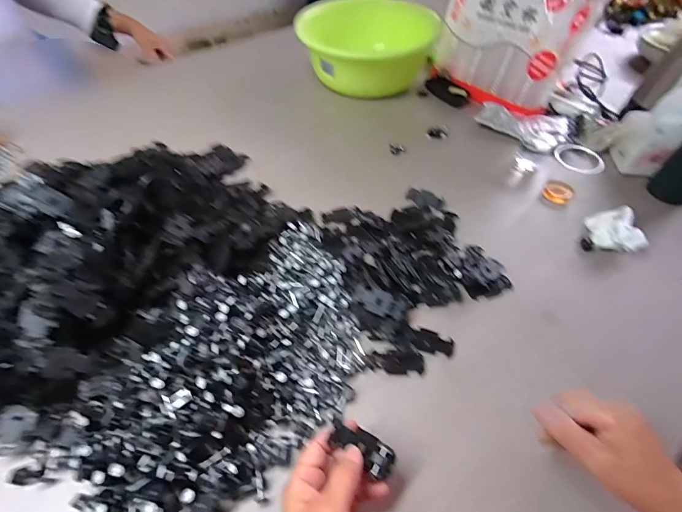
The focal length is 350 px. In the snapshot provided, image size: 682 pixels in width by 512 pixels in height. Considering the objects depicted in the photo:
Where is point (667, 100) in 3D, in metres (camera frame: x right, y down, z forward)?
(0.537, -0.256, 0.573)

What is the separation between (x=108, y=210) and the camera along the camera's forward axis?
0.415 meters

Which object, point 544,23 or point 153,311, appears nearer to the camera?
point 153,311

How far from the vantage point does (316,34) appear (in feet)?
2.794

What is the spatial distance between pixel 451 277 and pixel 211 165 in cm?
43.5

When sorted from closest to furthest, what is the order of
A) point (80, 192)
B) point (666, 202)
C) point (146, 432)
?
point (146, 432), point (80, 192), point (666, 202)

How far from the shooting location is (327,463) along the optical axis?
1.058 feet

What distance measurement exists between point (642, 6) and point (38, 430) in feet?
5.970

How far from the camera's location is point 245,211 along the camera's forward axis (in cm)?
53.1

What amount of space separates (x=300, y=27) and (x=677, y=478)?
90.8 centimetres

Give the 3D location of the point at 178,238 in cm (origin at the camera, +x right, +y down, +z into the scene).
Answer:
(-20.1, -2.2, 43.2)

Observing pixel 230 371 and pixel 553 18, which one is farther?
pixel 553 18

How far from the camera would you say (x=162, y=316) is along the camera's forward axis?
41.2cm

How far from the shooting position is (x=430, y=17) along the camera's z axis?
30.42 inches

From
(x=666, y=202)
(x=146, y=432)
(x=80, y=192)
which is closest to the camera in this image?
(x=146, y=432)

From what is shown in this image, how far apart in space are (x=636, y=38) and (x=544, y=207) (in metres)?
0.807

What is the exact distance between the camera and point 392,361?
0.413 meters

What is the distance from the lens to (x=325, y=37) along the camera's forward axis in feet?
2.808

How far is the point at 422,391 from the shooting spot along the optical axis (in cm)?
39.4

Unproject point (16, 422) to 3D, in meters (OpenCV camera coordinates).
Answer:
(-0.329, 0.169, 0.353)

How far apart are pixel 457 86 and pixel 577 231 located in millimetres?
425

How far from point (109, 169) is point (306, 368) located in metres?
0.364

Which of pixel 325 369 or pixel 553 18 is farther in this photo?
pixel 553 18
